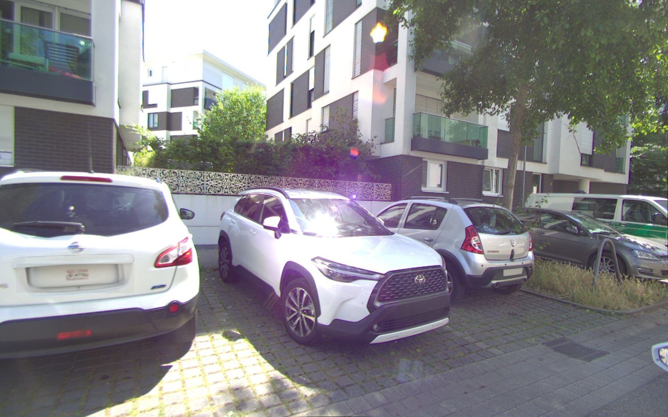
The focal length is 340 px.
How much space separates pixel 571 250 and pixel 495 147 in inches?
336

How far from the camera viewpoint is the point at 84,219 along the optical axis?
8.42ft

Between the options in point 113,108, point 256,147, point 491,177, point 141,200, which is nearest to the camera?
point 141,200

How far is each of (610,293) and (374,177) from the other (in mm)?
9457

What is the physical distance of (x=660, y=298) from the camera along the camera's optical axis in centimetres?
589

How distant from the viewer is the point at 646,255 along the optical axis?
23.2 ft

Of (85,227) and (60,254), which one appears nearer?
(60,254)

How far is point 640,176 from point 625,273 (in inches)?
908

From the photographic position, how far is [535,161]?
1694cm

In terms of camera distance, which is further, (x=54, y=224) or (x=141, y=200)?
(x=141, y=200)

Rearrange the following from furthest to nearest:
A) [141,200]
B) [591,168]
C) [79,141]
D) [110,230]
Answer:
[591,168] → [79,141] → [141,200] → [110,230]

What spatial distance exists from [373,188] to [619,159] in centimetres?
1803

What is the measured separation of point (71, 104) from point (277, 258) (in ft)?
23.8

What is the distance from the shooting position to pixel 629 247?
722 cm

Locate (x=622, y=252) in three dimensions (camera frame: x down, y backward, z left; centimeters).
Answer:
(82, -712, -595)

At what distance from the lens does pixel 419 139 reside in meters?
12.6

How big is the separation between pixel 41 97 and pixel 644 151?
101 feet

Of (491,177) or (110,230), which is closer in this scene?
(110,230)

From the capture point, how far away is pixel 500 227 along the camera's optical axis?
210 inches

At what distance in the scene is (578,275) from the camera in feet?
22.3

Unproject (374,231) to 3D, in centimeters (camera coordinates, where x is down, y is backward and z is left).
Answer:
(26, -436, -48)

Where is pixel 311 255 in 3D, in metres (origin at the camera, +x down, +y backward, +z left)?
(0.43, -3.45, 0.25)

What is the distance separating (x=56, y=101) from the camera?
25.3 ft
